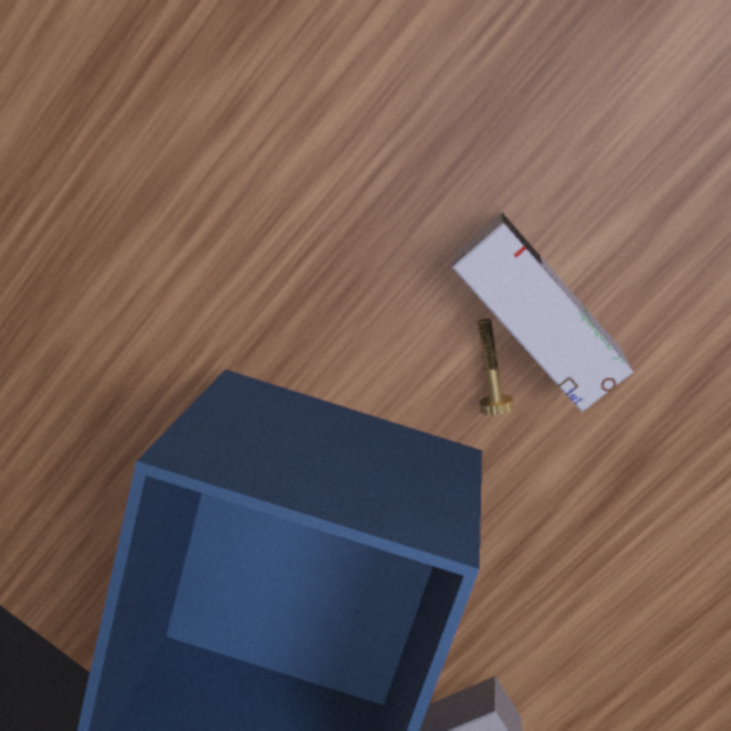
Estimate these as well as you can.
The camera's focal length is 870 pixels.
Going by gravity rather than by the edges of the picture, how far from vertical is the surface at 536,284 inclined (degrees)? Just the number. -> 90
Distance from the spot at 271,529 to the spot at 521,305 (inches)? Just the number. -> 6.2
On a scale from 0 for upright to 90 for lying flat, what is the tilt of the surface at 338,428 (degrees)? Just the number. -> 0
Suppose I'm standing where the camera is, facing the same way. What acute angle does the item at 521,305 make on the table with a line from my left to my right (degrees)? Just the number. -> 47
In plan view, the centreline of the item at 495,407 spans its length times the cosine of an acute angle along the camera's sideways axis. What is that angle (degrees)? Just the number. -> 80
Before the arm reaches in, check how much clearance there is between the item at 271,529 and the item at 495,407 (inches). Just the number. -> 0.8
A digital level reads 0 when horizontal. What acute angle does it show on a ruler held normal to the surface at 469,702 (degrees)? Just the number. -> 0
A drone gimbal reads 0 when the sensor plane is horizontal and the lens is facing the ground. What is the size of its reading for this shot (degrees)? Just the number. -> 19
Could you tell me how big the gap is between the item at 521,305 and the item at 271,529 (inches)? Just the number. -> 1.9
